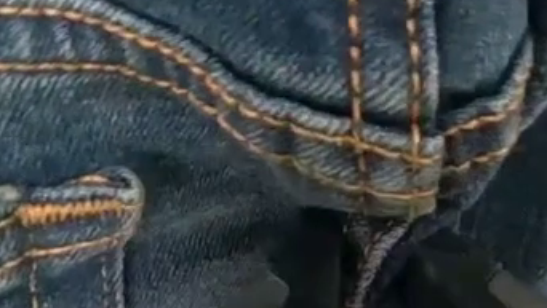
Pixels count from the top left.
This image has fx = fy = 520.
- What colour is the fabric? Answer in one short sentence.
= The fabric is dark blue.
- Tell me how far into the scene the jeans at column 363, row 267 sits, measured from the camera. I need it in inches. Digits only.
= 3.4
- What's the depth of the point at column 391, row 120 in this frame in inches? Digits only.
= 3.0
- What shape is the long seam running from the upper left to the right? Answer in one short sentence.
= It is a curved line that slopes down to the right.
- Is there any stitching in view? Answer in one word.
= Yes
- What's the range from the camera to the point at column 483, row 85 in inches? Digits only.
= 3.1
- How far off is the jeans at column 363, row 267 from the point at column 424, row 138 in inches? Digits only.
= 1.0
